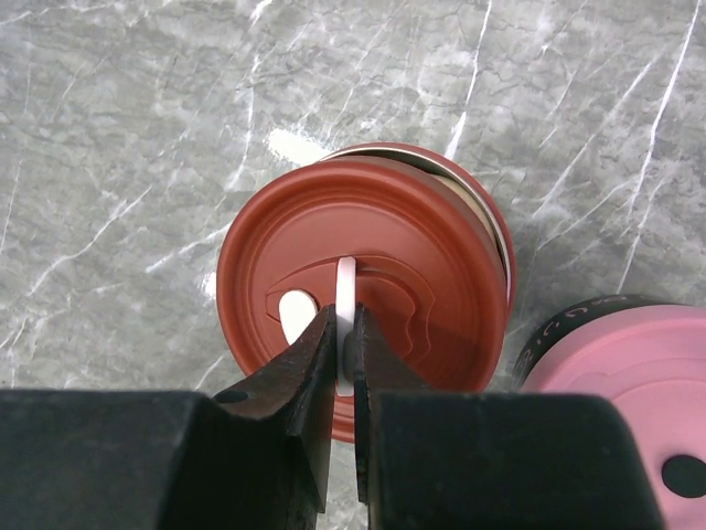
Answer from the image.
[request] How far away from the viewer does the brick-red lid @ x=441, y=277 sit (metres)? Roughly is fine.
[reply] Around 0.15 m.
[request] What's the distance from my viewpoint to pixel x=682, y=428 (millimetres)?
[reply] Around 161 mm.
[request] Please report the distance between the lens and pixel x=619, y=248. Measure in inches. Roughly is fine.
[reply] Around 9 in.
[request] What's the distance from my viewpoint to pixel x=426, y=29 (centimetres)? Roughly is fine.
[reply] Around 24 cm.
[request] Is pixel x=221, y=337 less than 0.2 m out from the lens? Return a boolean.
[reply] False
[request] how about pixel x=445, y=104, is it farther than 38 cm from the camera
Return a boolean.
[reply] False
